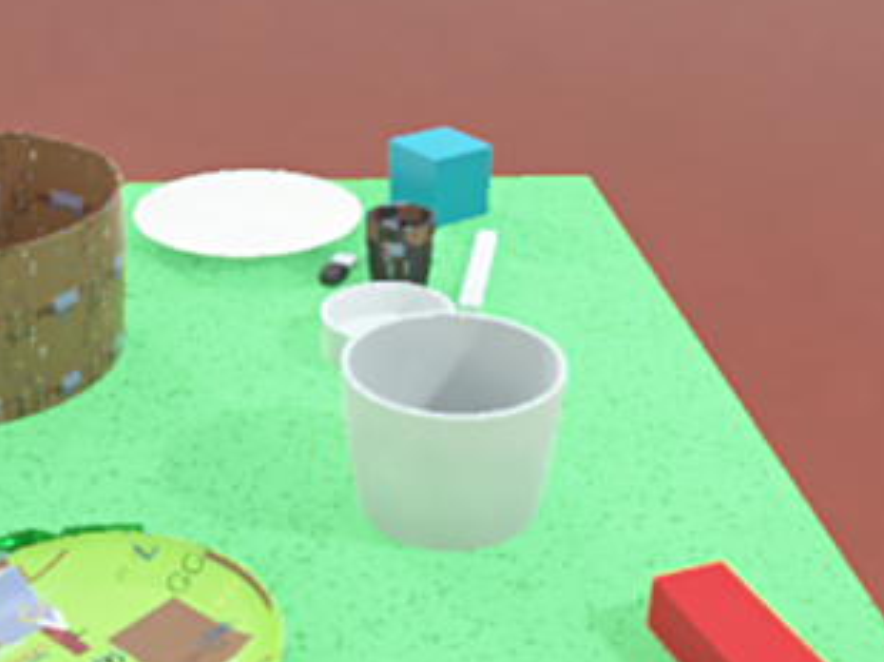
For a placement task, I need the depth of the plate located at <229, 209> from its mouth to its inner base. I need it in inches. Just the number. 0.5
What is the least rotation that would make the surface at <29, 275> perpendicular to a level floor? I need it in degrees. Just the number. 1
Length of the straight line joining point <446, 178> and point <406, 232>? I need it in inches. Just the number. 5.2
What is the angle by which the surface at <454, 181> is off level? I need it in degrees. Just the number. 90
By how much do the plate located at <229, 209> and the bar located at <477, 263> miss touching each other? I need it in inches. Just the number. 3.5
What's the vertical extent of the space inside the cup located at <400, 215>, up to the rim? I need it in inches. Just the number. 1.9
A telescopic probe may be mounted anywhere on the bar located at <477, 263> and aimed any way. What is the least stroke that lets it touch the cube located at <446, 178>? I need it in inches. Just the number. 1.5
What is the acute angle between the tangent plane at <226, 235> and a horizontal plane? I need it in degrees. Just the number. 0
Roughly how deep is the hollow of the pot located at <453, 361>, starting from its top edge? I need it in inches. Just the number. 3.0
